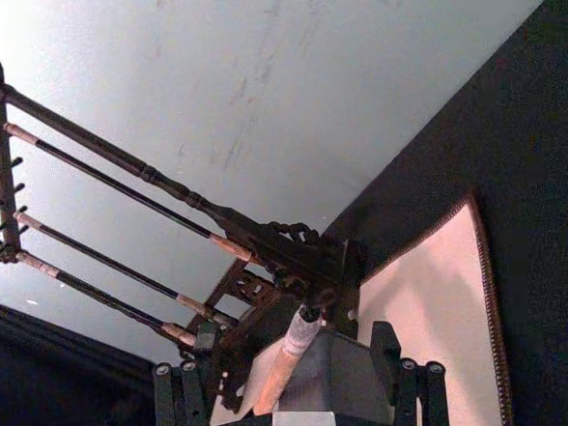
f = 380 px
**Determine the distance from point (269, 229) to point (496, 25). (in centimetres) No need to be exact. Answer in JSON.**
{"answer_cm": 25}

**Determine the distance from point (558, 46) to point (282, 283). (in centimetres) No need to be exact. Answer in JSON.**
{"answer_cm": 25}

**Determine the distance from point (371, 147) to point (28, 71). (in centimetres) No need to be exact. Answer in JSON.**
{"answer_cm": 42}

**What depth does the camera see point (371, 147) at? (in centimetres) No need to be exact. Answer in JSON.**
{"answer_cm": 42}

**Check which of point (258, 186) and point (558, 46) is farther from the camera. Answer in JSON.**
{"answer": "point (258, 186)"}

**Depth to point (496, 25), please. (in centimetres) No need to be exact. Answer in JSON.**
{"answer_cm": 31}

